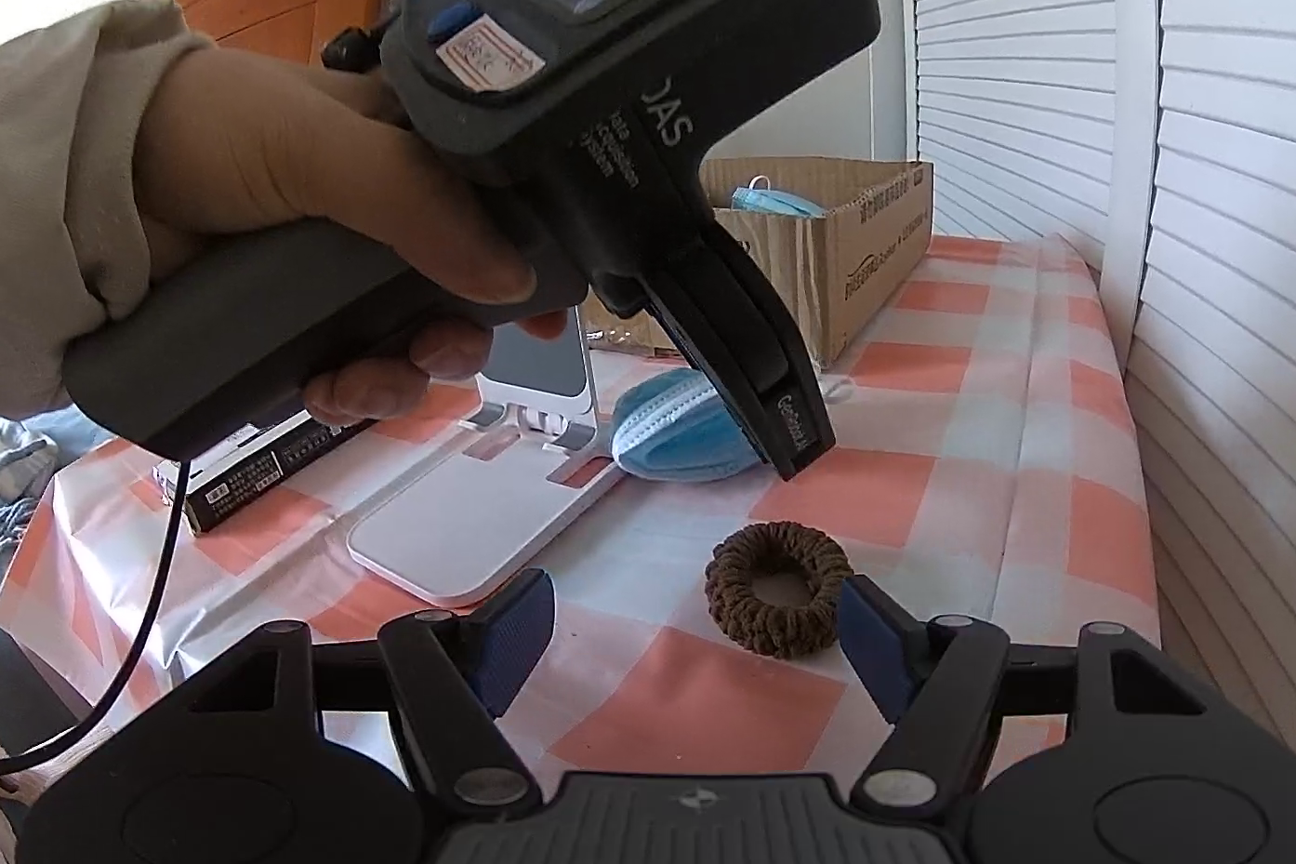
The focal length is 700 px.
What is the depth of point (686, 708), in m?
0.167
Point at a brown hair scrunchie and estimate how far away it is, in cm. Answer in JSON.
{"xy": [760, 550], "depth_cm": 20.2}
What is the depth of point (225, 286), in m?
0.111
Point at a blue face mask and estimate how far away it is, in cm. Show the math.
Pixel: (672, 423)
Edges: (647, 379), (698, 481)
Apparent size = sqrt((698 - 647)^2 + (481 - 379)^2) = 114 px
Physical size: about 4.3 cm
Distance from the camera = focal length * physical size / apparent size = 700 * 4.3 / 114 = 26.4 cm
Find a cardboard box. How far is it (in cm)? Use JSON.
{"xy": [838, 264], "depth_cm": 31.5}
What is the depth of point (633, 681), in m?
0.178
